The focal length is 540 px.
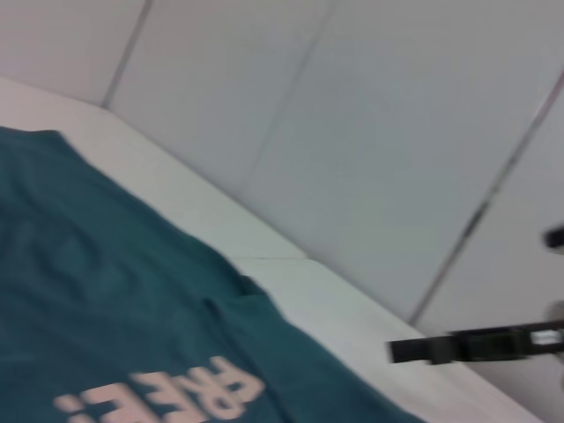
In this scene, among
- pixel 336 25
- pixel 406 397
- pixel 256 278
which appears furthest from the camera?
pixel 336 25

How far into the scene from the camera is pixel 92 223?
1.815 feet

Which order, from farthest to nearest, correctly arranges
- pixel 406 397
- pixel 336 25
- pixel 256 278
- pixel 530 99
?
pixel 336 25, pixel 530 99, pixel 256 278, pixel 406 397

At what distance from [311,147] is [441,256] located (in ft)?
0.938

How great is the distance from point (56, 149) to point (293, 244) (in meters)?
0.405

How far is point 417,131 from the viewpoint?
0.846 metres

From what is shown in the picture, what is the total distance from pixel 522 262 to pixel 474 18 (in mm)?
368

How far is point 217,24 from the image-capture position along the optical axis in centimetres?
103.0

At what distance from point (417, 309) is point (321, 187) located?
256mm

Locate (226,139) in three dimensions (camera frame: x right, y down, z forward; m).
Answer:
(-0.094, -0.144, 1.018)

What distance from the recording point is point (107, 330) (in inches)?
15.53

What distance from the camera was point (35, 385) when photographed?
11.98 inches

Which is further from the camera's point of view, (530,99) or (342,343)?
(530,99)

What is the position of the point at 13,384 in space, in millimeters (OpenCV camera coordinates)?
(-142, 92, 293)

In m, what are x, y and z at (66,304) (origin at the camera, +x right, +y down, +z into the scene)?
(-0.154, 0.066, 0.397)

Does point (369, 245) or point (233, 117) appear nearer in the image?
point (369, 245)

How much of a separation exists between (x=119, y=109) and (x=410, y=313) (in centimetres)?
72.5

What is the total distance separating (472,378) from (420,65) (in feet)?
1.552

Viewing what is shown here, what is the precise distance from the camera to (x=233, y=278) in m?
0.587

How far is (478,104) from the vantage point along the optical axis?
2.643ft

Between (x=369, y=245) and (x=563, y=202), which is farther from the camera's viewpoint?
(x=369, y=245)

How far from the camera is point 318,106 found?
0.931 meters

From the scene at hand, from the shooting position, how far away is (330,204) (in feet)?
2.989
